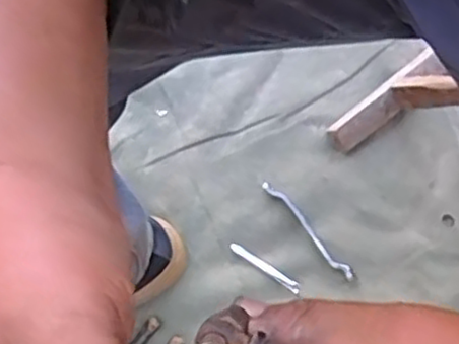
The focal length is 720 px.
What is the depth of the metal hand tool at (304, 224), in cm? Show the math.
Edges: (264, 181), (353, 281)
True size across the view: about 14.2 cm
Size in the image = sqrt((353 - 264)^2 + (281 - 181)^2) = 134 px
Distance = focal length * true size / size in the image = 720 * 14.2 / 134 = 76.3 cm
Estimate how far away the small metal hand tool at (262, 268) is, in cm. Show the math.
Edges: (230, 244), (299, 291)
True size across the view: about 8.7 cm
Size in the image = sqrt((299 - 230)^2 + (291 - 244)^2) = 83 px
Distance = focal length * true size / size in the image = 720 * 8.7 / 83 = 75.5 cm
